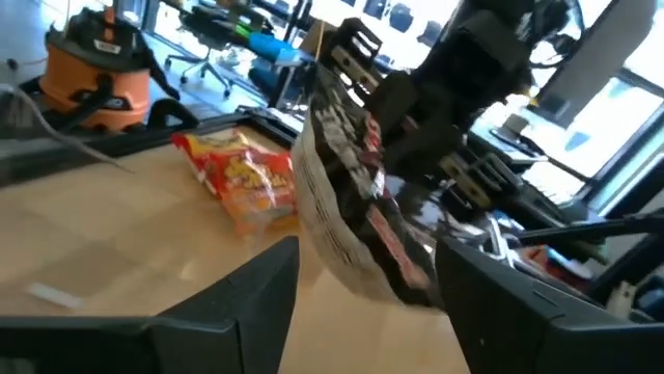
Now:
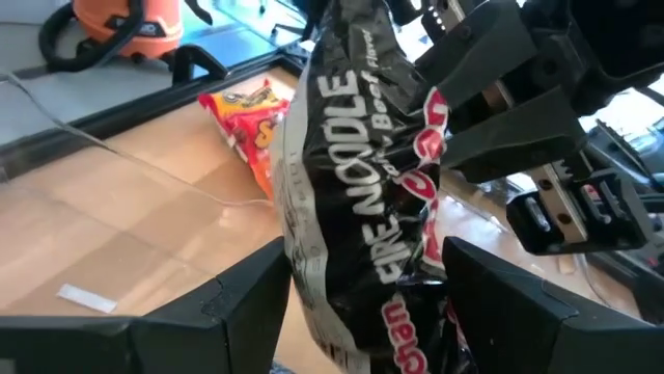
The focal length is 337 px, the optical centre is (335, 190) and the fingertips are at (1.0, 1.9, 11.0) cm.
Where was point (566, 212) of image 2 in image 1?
[473, 187]
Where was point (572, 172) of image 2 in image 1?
[468, 162]
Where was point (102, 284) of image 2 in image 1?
[70, 283]
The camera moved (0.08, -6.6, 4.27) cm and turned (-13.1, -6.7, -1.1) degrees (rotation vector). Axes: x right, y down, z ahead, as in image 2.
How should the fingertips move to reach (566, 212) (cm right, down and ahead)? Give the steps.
Match in image 1: (473, 187)
Lens distortion: small
With the camera's turn undone = (473, 187) rotated by (13.1, 6.7, 1.1) degrees = (527, 109)
Disparity in y = 109 − 212 = -103 px
Pixels from centre = 109 − 190 = -81 px
Depth = (focal length × move down − pixels from centre × move ahead) / disparity = (337 × (-6.6) − (-81) × 4.27) / (-103) = (-2224.2 − (-345.87)) / (-103) = -1878.33 / (-103) = 18.2 cm
Right of the camera ≈ 12.7 cm
Down from the camera ≈ 1.2 cm
From the fingertips = (right, down, depth) − fingertips = (12.7, 1.2, 18.2) − (1.0, 1.9, 11.0) = (11.7, -0.7, 7.2) cm
Between the fingers? no
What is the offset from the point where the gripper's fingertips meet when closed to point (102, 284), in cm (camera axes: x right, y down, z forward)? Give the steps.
Match in image 1: (70, 283)
Lens distortion: small
With the camera's turn undone = (70, 283) rotated by (13.1, 6.7, 1.1) degrees = (135, 196)
Disparity in y = 196 − 284 = -88 px
Pixels from centre = 196 − 190 = 6 px
Depth = (focal length × move down − pixels from centre × move ahead) / disparity = (337 × (-6.6) − 6 × 4.27) / (-88) = (-2224.2 − 25.62) / (-88) = -2249.82 / (-88) = 25.6 cm
Right of the camera ≈ -17.9 cm
Down from the camera ≈ 7.2 cm
From the fingertips = (right, down, depth) − fingertips = (-17.9, 7.2, 25.6) − (1.0, 1.9, 11.0) = (-18.9, 5.3, 14.6) cm
Between the fingers? no
